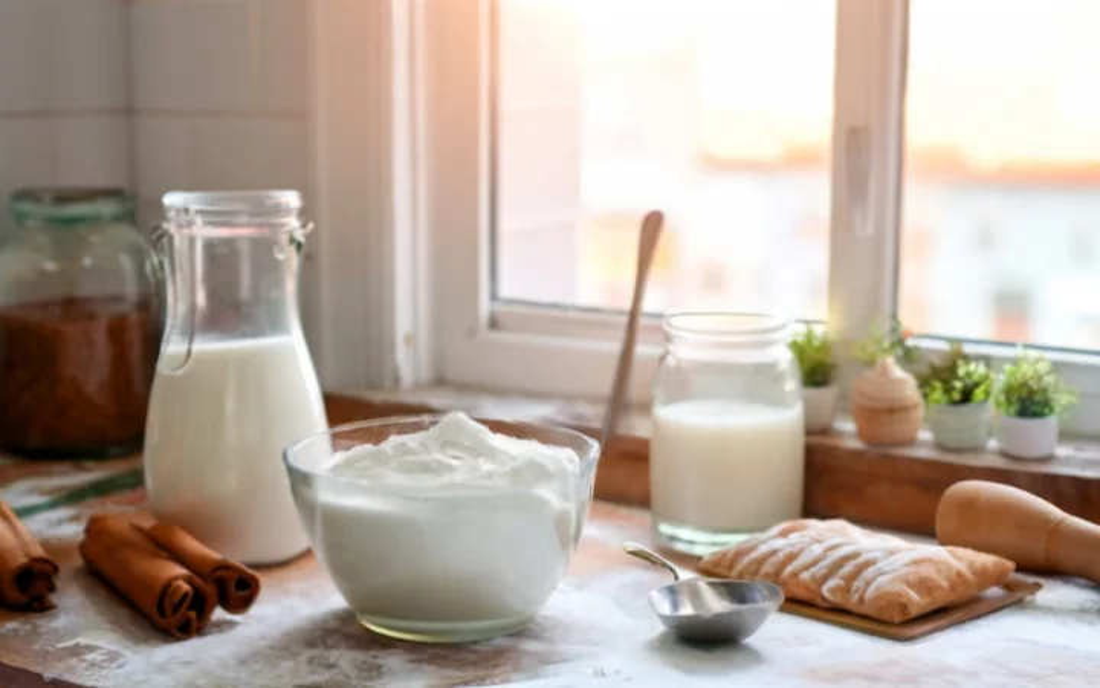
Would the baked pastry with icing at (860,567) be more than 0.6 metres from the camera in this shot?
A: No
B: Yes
B
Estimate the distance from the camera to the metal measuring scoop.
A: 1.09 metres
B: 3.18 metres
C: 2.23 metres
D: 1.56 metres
A
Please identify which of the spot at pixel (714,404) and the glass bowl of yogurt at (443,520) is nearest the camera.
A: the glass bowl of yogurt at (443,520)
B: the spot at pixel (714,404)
A
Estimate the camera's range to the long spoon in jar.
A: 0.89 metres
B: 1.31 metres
B
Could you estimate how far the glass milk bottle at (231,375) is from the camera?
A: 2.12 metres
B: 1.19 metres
B
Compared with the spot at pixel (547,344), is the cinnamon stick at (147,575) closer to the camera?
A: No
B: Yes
B
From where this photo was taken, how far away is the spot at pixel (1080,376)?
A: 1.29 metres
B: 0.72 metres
A
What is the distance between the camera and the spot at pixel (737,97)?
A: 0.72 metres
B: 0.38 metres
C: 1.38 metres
C
